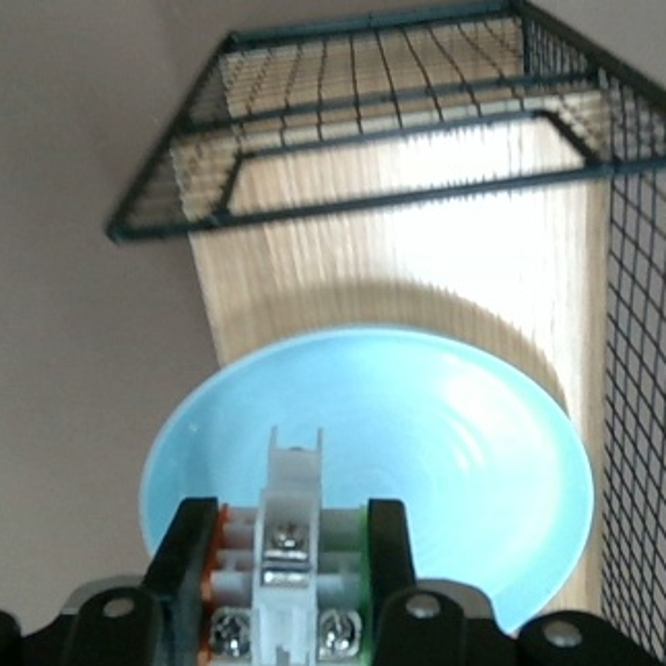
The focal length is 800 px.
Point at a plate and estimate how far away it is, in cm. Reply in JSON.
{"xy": [431, 423], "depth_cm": 31.0}
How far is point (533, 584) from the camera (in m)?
0.337
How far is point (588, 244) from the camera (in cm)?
30.0
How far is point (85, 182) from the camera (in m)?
0.451
